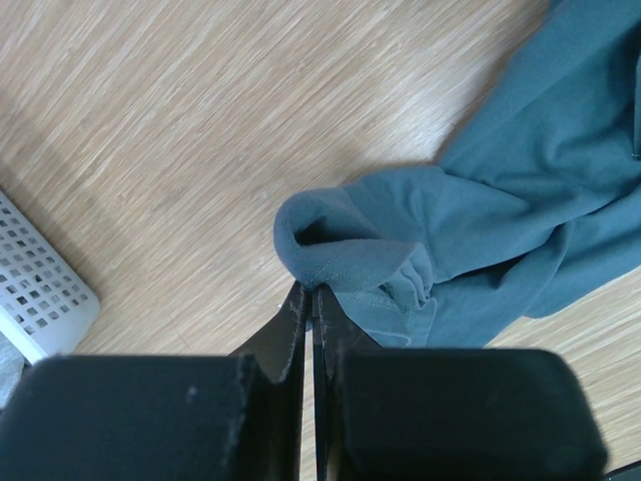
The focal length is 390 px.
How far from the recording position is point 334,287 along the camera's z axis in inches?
6.13

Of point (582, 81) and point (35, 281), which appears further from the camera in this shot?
point (35, 281)

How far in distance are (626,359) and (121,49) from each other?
0.458m

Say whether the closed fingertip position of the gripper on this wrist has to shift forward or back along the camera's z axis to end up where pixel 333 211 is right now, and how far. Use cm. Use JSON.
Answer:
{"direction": "forward", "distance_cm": 3.1}

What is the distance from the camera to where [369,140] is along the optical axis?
0.935 feet

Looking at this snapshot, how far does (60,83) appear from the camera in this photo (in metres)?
0.306

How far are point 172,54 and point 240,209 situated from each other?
0.407 feet

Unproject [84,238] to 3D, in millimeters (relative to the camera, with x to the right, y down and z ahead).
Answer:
(-211, -3, 348)

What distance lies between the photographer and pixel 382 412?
0.031 m

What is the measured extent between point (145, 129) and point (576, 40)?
0.968ft

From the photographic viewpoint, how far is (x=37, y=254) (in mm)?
325

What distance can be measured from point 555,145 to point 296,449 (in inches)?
10.51

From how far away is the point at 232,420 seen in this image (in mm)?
31

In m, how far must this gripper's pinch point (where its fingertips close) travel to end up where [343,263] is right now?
0.018

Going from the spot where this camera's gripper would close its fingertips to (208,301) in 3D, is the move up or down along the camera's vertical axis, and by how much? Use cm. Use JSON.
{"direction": "down", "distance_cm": 3.4}

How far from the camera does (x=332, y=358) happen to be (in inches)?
3.04

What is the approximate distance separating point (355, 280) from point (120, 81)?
256mm

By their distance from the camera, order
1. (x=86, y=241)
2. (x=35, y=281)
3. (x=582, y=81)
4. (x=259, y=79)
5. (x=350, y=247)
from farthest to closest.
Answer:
1. (x=86, y=241)
2. (x=35, y=281)
3. (x=259, y=79)
4. (x=582, y=81)
5. (x=350, y=247)

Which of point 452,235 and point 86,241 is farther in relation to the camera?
point 86,241

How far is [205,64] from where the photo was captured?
0.934ft

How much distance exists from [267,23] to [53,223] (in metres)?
0.255

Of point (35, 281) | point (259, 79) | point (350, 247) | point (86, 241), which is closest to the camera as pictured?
point (350, 247)

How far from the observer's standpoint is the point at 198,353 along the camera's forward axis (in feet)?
1.213

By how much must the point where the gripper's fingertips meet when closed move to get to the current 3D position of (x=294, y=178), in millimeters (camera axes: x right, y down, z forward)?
(-17, -67, 153)

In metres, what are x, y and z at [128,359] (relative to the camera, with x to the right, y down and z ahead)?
(-0.017, 0.010, 0.034)

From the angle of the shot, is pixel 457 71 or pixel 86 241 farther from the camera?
pixel 86 241

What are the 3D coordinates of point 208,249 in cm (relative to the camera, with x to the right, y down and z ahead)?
(-9.5, 0.5, 33.3)
